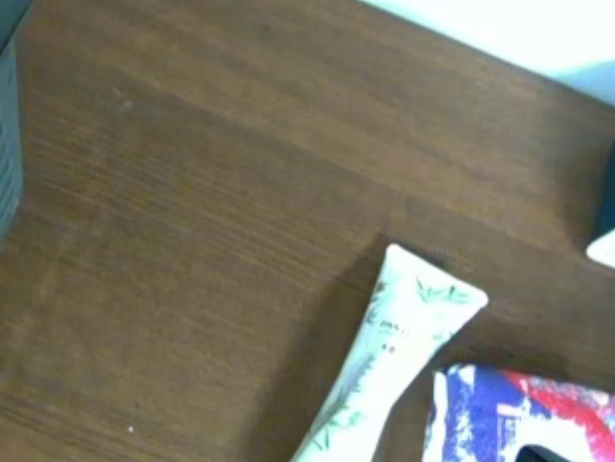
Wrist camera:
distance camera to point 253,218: 49 cm
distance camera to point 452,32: 59 cm
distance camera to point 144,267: 46 cm
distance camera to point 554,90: 60 cm
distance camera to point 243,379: 46 cm
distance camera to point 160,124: 50 cm
